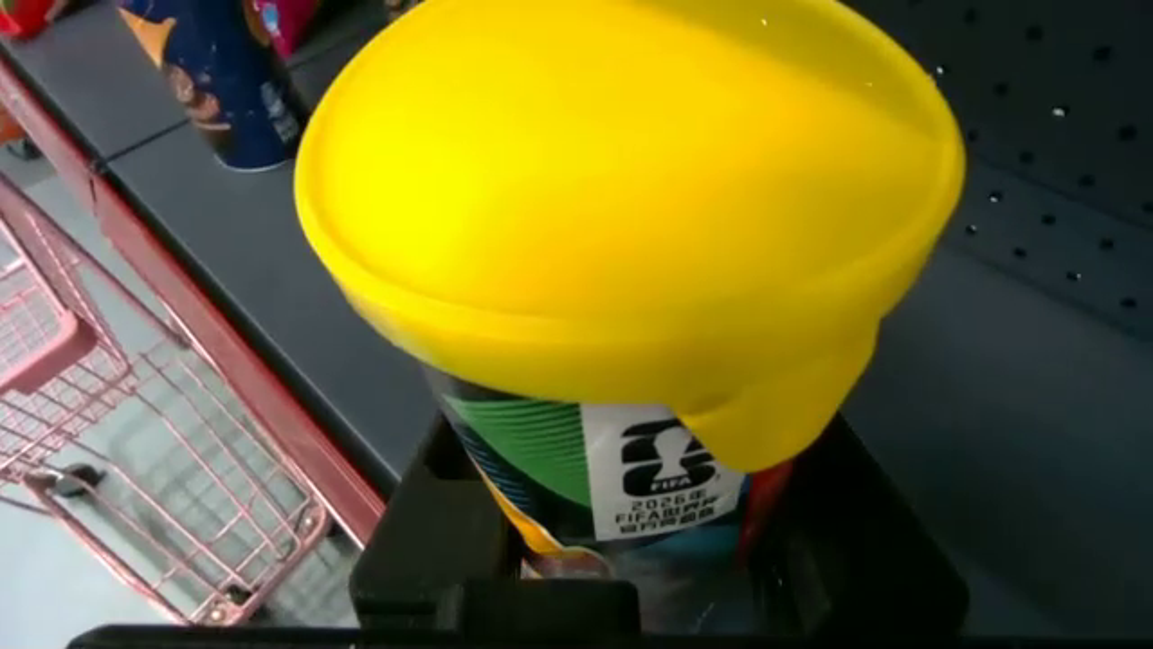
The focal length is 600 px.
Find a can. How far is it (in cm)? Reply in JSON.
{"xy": [206, 42], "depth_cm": 31.3}
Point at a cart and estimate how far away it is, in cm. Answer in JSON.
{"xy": [199, 514], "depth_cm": 118.6}
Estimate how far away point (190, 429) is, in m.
1.289
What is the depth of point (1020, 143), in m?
0.273
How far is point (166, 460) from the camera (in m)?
1.261
